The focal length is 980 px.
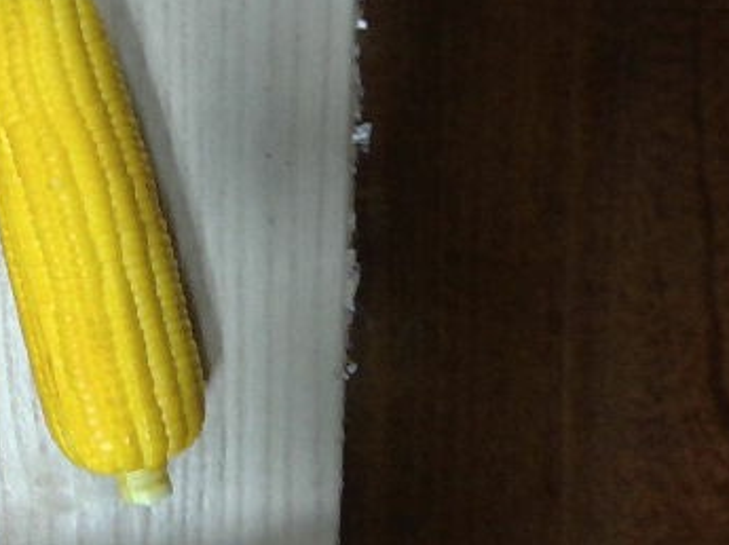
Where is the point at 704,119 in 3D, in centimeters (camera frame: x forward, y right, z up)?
(24.2, 8.0, 3.7)

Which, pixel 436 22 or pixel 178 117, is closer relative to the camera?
pixel 436 22

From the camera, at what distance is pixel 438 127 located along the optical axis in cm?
23.4

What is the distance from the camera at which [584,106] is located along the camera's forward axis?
0.238 meters

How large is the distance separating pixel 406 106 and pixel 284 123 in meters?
0.076

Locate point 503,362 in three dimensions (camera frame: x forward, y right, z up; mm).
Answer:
(249, 34, -22)

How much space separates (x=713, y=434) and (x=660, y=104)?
0.085 meters

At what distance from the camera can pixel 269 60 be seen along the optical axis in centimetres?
29.3

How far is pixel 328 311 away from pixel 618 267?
0.100 metres

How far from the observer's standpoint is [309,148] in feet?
0.988

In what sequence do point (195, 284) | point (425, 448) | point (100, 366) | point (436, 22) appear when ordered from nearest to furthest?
point (436, 22) → point (425, 448) → point (100, 366) → point (195, 284)

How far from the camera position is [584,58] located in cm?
23.5

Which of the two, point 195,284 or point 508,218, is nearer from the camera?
point 508,218

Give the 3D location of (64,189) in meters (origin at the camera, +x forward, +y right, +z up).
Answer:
(0.270, -0.085, 0.024)

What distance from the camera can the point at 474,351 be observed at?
0.811ft

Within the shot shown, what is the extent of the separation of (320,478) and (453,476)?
85 mm

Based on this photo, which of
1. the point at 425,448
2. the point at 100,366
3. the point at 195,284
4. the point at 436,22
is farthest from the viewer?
the point at 195,284

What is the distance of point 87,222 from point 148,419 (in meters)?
0.063

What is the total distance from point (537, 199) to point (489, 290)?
2.5cm

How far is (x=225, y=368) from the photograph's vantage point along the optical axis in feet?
1.028

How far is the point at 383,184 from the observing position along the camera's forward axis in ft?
0.769

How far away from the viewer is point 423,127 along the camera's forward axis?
23.3 cm
